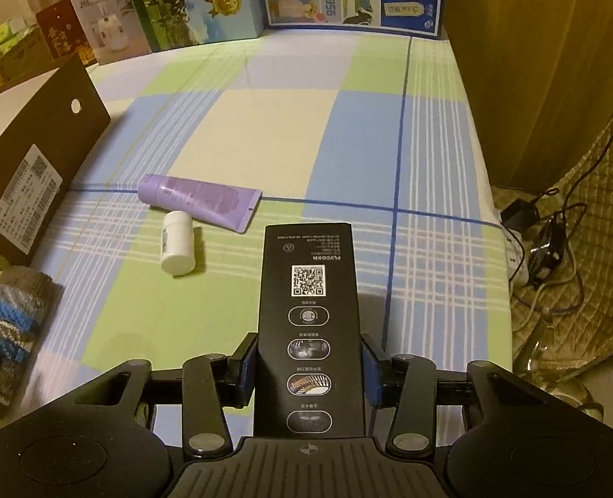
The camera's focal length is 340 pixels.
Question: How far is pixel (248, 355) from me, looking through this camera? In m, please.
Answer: It's roughly 0.110 m from the lens.

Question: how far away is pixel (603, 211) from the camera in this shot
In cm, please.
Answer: The camera is 50.2 cm from pixel (603, 211).

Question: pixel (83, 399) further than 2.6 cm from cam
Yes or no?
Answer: Yes

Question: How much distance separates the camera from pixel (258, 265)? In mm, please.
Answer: Pixel (258, 265) sits about 263 mm away.

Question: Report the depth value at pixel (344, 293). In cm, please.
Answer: The camera is 12.2 cm from pixel (344, 293).

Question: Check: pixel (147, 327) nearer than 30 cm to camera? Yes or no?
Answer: Yes

